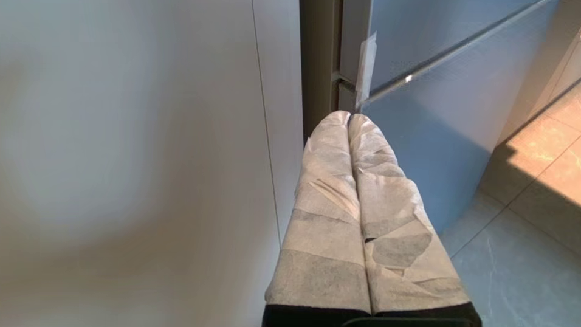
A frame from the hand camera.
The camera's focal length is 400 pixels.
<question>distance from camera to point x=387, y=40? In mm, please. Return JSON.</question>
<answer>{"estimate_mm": 487}</answer>
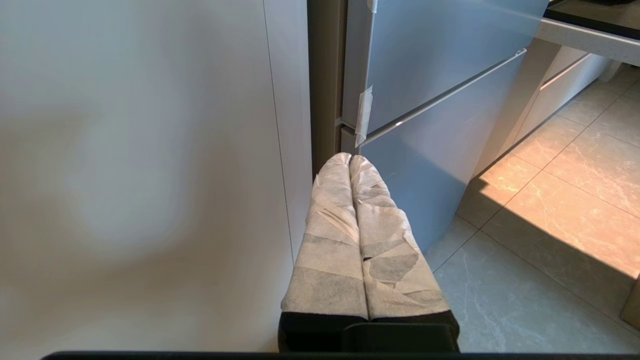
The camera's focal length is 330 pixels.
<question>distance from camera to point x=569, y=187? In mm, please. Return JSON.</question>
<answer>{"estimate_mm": 1534}</answer>
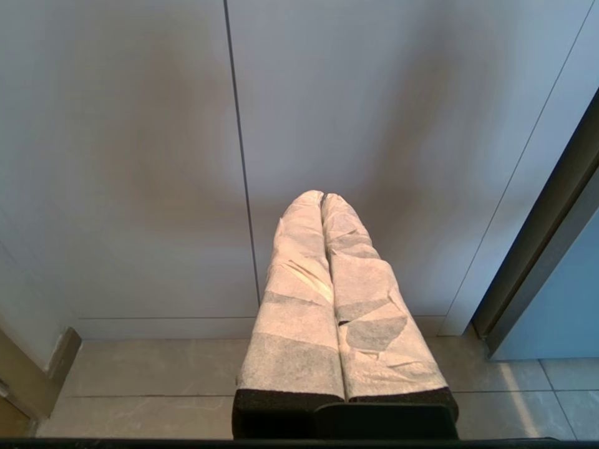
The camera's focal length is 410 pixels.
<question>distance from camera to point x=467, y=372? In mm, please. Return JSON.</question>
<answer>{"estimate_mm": 1023}</answer>
